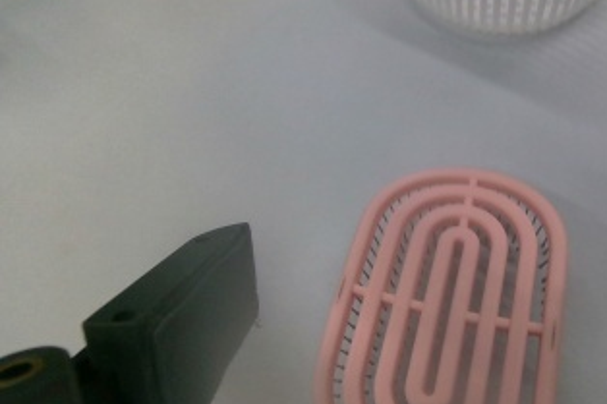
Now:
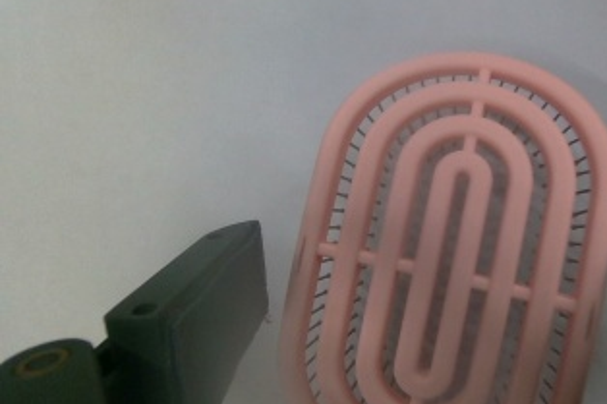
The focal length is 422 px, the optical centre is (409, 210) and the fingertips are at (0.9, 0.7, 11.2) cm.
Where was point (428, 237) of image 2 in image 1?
[434, 284]
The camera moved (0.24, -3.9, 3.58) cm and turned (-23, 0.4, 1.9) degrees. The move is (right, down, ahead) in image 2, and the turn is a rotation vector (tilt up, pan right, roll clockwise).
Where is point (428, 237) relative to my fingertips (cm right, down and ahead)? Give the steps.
Same point in image 1: (434, 284)
Lens distortion: small
Without the rotation = (434, 284) rotated by (23, -0.4, -1.9) degrees = (431, 111)
Disparity in y = 111 - 237 = -126 px
Pixels from centre = 111 - 210 = -99 px
Depth = (focal length * move down - pixels from centre * move ahead) / disparity = (422 * (-3.9) - (-99) * 3.58) / (-126) = (-1645.8 - (-354.42)) / (-126) = -1291.38 / (-126) = 10.2 cm
Right of the camera = (x - centre x) * depth / focal length = (428 - 409) * 10.2 / 422 = 0.5 cm
Down from the camera = (y - centre y) * depth / focal length = (237 - 210) * 10.2 / 422 = 0.7 cm
From the fingertips = (right, down, depth) - fingertips = (0.5, 0.7, 10.2) - (0.9, 0.7, 11.2) = (-0.4, 0.0, -1.0) cm
Between the fingers? yes
